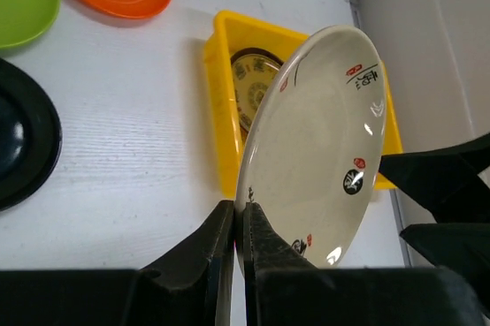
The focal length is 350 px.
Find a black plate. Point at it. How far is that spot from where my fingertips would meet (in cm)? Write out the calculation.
Where the fingertips would meet: at (239, 208), depth ~ 14.9 cm
Black plate: at (13, 121), depth ~ 31.7 cm
Forward = object depth - fingertip depth = 31.7 - 14.9 = 16.8 cm
Right of the fingertips ~ -21.5 cm
Down from the fingertips ~ -6.2 cm
Total distance = sqrt(forward**2 + right**2 + down**2) = sqrt(16.8**2 + (-21.5)**2 + (-6.2)**2) = 28.0 cm
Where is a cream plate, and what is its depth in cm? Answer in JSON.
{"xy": [314, 146], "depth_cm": 20.7}
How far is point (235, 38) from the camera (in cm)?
47.2
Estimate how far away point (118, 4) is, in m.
0.403
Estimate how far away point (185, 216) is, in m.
0.410
